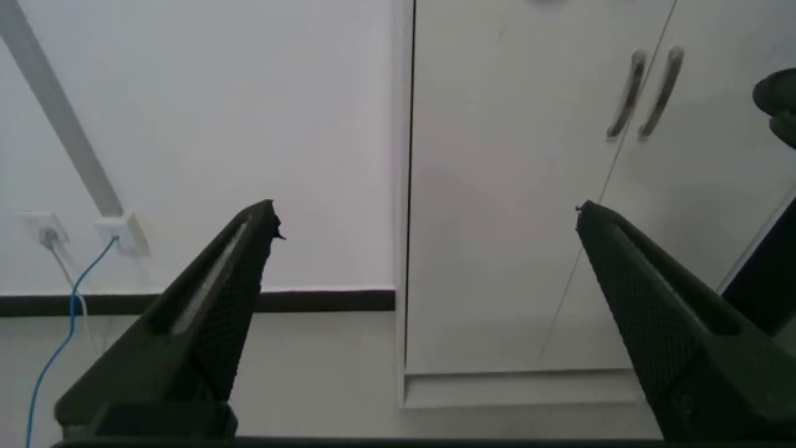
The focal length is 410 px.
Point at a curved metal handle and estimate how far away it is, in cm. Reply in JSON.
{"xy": [639, 55], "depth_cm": 34.8}
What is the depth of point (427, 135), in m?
0.38
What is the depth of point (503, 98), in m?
0.36
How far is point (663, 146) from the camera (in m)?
0.41
